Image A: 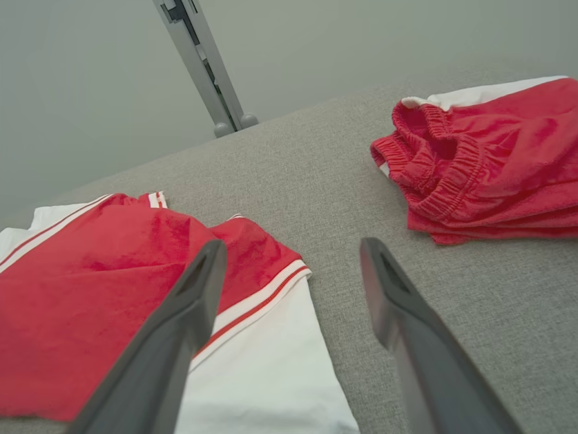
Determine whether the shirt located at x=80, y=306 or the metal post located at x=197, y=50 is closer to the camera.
shirt
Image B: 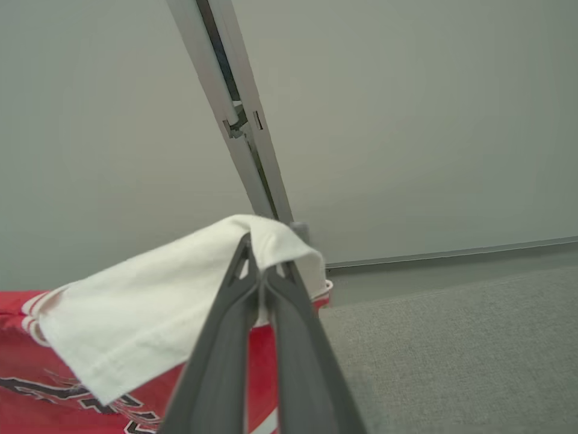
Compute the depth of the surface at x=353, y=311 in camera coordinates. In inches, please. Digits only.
14.7
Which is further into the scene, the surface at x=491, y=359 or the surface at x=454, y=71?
surface at x=454, y=71
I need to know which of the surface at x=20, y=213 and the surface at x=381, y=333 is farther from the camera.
surface at x=20, y=213
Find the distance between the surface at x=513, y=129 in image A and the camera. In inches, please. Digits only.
9.7
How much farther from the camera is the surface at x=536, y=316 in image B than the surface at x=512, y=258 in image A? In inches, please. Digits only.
4.5
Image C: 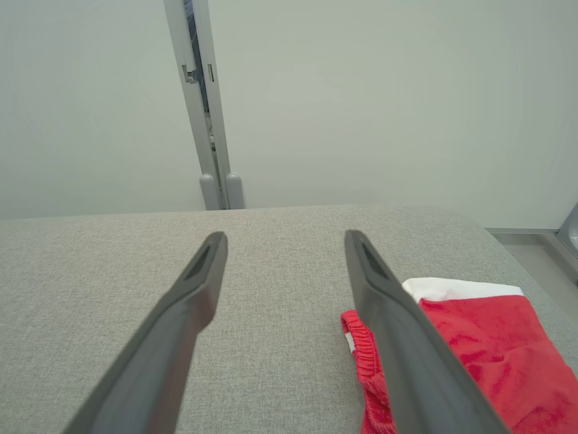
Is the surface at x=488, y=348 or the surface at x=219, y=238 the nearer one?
surface at x=219, y=238
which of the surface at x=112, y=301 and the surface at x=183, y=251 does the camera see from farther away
surface at x=183, y=251
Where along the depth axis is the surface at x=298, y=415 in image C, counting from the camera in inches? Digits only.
8.9
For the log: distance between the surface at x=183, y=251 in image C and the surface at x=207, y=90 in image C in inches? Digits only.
17.2
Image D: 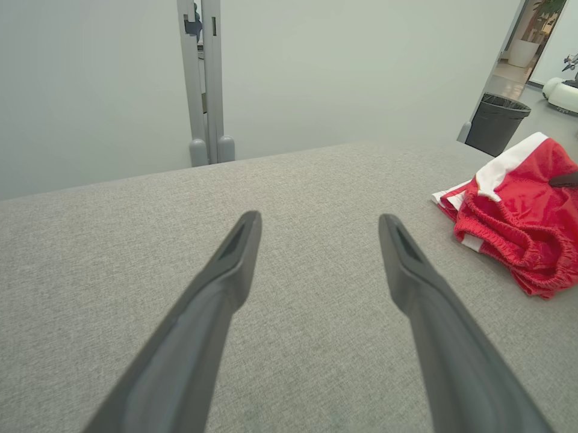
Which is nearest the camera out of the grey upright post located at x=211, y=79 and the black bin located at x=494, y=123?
grey upright post
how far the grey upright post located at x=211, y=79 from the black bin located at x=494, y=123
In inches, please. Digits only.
42.8
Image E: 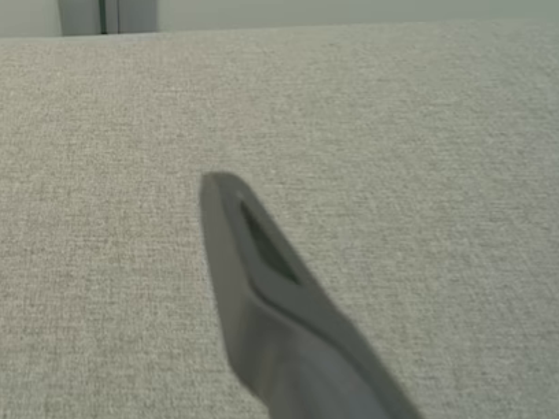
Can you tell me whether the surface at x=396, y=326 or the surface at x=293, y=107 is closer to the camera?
surface at x=396, y=326
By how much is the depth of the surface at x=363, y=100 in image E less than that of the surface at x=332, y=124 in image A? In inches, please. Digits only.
2.2
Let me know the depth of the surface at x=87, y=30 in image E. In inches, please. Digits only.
28.7
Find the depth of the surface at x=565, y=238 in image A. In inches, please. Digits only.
8.4
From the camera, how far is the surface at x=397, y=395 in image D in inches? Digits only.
7.2
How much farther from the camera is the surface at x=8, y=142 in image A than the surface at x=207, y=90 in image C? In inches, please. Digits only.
5.5
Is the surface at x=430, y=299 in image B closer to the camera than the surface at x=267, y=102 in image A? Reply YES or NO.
YES
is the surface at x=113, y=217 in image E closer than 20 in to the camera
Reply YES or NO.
YES
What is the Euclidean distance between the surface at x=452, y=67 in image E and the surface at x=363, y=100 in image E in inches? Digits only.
2.4
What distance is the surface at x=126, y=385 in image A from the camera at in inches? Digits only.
2.4
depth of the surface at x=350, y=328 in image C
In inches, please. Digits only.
9.7
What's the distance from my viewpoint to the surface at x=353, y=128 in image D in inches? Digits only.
36.5
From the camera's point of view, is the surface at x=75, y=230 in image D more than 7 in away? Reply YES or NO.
YES
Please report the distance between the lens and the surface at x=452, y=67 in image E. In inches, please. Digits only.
14.7
